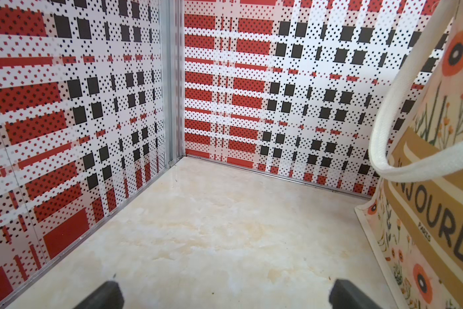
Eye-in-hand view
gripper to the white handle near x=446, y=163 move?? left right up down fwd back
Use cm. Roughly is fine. Approximately 14 cm to the right, 2 cm up and 7 cm forward.
